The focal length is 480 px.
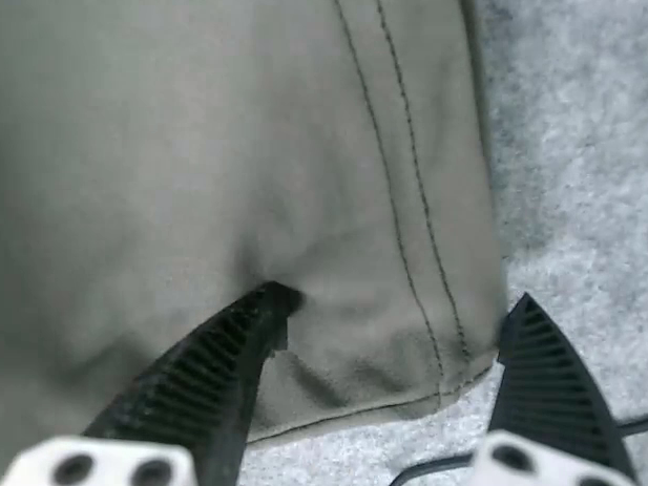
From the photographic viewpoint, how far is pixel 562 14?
0.10 metres

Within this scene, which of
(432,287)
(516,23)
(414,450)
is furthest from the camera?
(414,450)

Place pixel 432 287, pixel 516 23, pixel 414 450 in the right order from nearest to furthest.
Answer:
pixel 516 23, pixel 432 287, pixel 414 450

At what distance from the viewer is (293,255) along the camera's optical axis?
0.432 ft

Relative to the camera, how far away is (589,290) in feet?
0.45

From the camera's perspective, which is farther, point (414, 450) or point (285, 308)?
point (414, 450)

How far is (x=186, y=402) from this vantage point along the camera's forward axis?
3.53 inches

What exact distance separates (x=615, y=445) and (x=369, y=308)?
6.6cm

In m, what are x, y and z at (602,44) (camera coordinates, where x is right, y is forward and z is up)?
(0.062, 0.106, 0.044)

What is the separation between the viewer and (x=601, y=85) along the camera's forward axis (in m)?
0.11

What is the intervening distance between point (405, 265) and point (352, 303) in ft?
0.06

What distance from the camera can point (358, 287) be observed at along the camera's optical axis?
0.13 m

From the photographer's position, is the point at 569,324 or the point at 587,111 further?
the point at 569,324

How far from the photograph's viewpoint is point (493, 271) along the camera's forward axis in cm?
12.7

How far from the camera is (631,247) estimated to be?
12.9 cm

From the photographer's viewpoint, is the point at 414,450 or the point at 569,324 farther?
the point at 414,450

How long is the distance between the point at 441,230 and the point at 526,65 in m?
0.04

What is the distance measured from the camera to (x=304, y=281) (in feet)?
0.44

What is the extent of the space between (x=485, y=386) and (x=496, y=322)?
0.113ft

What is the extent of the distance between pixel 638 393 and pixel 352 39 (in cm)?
14.0

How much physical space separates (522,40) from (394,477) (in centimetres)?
15.1

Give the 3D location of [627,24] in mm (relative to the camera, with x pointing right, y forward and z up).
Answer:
(66, 104, 48)

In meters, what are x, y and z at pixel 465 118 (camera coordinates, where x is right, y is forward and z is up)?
(0.033, 0.111, 0.029)
